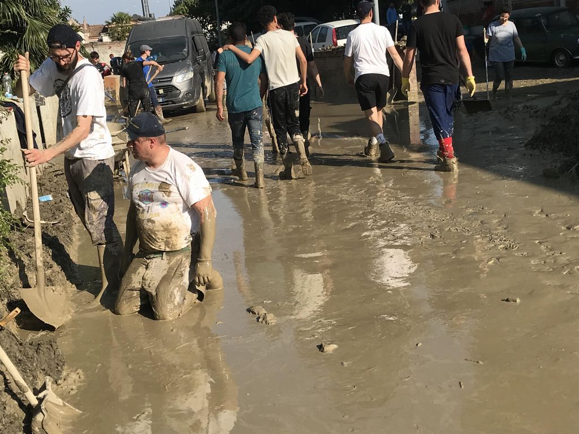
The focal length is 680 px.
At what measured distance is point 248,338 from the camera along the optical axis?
4.57m

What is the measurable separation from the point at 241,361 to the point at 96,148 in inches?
84.3

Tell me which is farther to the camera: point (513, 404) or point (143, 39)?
point (143, 39)

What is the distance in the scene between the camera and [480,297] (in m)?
4.78

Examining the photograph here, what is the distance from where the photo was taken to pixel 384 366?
13.1 ft

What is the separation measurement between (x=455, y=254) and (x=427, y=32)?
3438mm

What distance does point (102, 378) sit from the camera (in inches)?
165

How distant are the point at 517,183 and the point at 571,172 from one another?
567 mm

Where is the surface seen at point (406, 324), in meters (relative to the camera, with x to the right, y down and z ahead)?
(0.78, 0.71, 4.50)

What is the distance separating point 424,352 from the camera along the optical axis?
4.09 meters

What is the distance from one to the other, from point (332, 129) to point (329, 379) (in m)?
9.45

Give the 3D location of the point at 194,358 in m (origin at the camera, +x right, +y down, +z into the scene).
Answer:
(-0.61, 0.91, 4.36)

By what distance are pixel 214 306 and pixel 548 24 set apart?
16.2 meters

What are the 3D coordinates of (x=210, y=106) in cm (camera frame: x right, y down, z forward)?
(-239, -335, 2058)

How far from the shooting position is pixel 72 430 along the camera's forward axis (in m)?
3.66

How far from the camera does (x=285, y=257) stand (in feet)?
20.1

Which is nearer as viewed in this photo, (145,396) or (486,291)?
(145,396)

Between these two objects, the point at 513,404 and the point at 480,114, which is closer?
the point at 513,404

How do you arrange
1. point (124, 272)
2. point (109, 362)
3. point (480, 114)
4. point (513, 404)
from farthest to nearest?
1. point (480, 114)
2. point (124, 272)
3. point (109, 362)
4. point (513, 404)

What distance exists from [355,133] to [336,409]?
9.04 meters

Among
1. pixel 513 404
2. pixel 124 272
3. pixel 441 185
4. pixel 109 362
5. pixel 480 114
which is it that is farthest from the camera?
pixel 480 114

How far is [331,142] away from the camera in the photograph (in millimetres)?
11625

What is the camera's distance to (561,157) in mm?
8266
